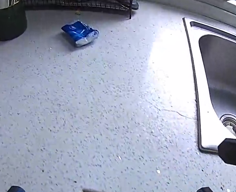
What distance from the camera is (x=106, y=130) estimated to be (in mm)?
267

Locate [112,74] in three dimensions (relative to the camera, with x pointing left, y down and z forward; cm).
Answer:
(0.8, -3.7, 33.5)

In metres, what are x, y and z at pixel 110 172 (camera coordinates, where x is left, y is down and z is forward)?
(0.008, 0.093, 0.229)

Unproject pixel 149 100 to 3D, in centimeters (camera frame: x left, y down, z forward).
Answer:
(-4.9, 0.6, 30.6)

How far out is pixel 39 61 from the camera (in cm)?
34.6

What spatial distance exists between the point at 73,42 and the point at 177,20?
0.939 feet

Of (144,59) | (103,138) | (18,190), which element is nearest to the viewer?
(18,190)

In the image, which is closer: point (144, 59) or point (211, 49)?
point (144, 59)

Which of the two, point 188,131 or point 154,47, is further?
point 154,47

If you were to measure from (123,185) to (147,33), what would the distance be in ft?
1.088

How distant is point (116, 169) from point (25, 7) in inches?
19.40

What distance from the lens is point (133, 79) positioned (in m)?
0.331

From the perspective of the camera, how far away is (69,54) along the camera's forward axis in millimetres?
361

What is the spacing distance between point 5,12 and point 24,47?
9.2 centimetres

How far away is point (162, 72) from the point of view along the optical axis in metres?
0.351

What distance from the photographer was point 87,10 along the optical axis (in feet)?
1.578

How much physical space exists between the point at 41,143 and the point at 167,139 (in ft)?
0.576

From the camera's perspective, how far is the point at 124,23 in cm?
44.9

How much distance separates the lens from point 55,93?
0.300 meters

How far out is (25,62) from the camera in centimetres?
34.2

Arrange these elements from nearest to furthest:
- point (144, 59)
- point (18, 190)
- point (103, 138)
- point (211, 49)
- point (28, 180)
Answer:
point (18, 190), point (28, 180), point (103, 138), point (144, 59), point (211, 49)

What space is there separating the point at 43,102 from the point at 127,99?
0.130 meters

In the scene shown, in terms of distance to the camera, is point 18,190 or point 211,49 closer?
point 18,190
